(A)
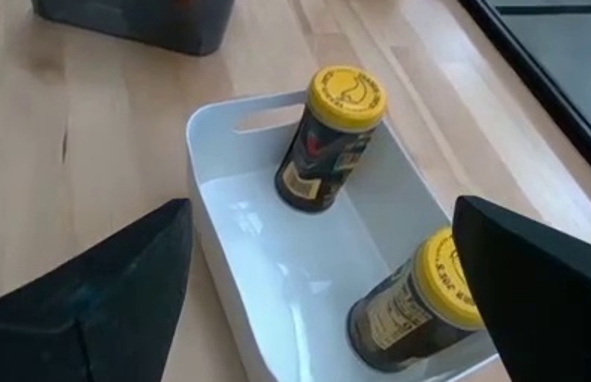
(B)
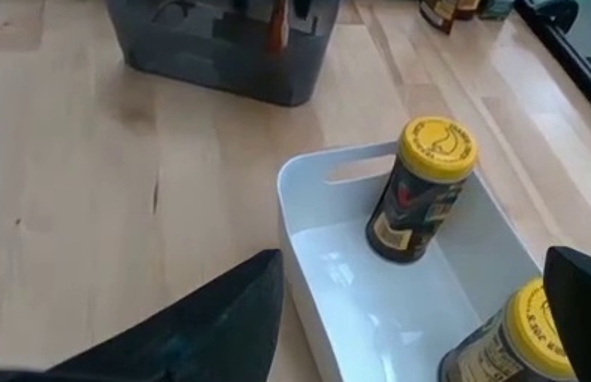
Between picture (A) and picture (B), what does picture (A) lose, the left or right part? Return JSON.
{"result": "left"}
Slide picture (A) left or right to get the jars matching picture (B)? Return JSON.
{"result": "right"}
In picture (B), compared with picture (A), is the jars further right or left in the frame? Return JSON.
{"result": "right"}
